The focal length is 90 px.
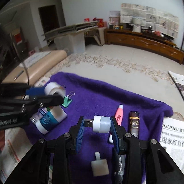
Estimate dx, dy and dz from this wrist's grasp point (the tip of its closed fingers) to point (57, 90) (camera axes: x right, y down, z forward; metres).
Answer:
(-0.072, -0.046, 0.022)

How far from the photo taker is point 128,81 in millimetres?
257

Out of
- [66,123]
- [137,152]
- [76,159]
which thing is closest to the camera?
[137,152]

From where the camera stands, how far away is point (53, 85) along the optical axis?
14.5cm

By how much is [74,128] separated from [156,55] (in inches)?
75.99

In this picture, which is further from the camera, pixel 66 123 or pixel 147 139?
pixel 66 123

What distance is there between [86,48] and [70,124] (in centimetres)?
183.2

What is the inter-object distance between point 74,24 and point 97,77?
3.454 ft

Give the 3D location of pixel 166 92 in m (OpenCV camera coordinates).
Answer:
(0.236, -0.001, 0.201)

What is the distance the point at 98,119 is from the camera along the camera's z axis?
110mm

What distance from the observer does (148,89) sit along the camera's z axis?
0.22 m

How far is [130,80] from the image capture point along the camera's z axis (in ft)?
0.85

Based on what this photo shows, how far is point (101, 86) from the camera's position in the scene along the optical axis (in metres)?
0.21

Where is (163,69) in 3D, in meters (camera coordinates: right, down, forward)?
(1.076, -0.364, 0.967)

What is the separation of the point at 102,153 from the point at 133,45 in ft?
6.33

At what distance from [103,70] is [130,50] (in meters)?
1.50

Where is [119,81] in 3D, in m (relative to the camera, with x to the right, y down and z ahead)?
(0.086, -0.034, 0.263)

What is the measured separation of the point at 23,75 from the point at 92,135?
0.42 m

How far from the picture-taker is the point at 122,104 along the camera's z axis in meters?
0.20

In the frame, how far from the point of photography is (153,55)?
127.7cm

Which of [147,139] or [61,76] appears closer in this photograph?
[147,139]

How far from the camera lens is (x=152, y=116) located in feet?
0.47

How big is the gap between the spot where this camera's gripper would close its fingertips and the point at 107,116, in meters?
0.06

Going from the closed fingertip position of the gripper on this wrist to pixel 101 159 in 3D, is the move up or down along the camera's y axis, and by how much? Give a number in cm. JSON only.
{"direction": "down", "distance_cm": 7.7}

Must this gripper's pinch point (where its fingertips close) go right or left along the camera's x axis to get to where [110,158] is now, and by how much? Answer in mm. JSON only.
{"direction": "right", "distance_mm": 22}

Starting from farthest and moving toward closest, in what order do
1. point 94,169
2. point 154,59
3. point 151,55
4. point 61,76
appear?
point 151,55
point 154,59
point 61,76
point 94,169

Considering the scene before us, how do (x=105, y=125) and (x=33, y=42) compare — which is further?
(x=33, y=42)
